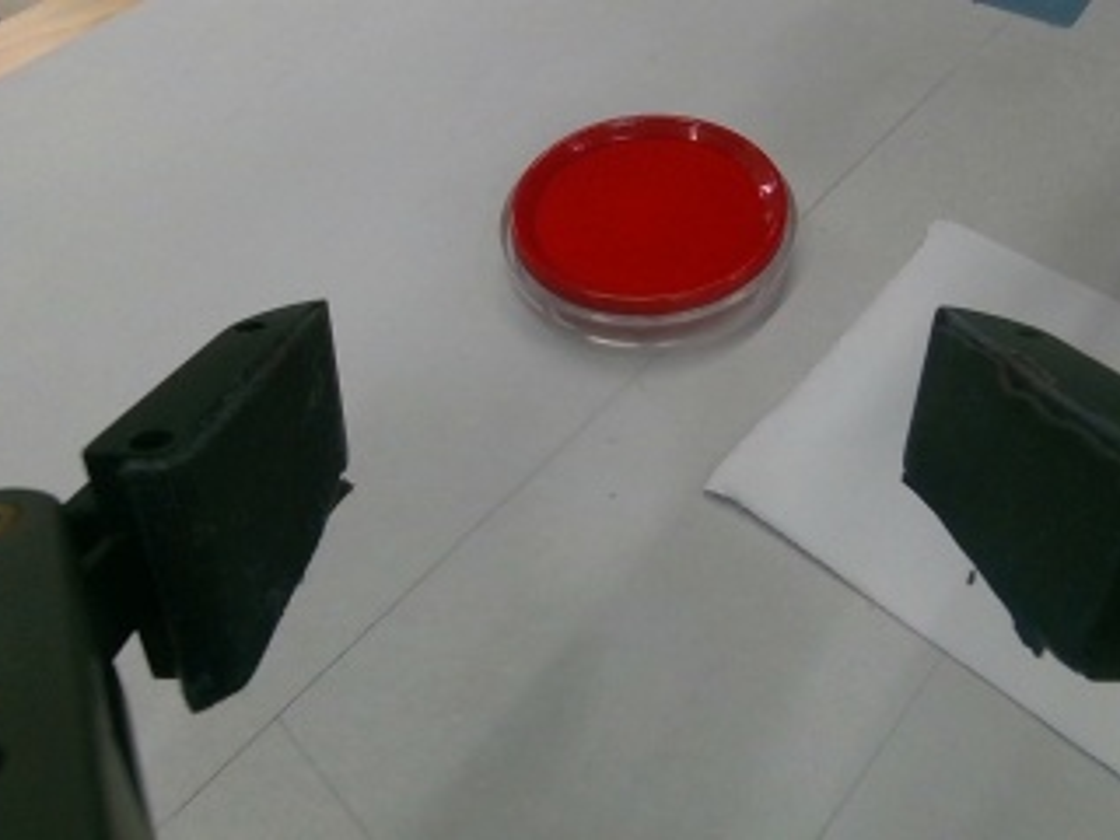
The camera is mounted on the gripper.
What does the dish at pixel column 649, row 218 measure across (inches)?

I'd put it at 3.0 inches.

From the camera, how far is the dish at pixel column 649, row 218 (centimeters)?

It's roughly 20.7 centimeters from the lens.

